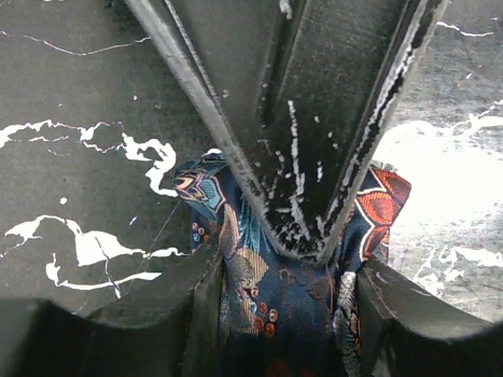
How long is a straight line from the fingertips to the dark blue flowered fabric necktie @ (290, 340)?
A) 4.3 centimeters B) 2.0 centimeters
A)
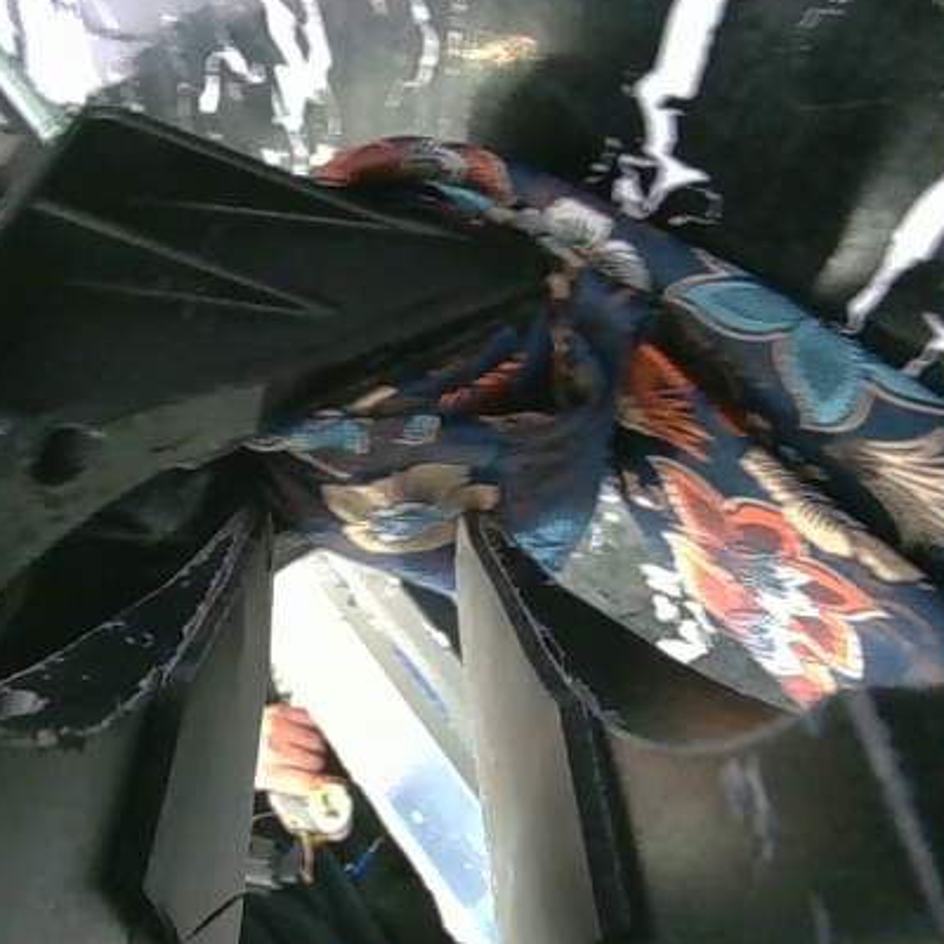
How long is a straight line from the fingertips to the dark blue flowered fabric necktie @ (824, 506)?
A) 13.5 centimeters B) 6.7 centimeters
B)
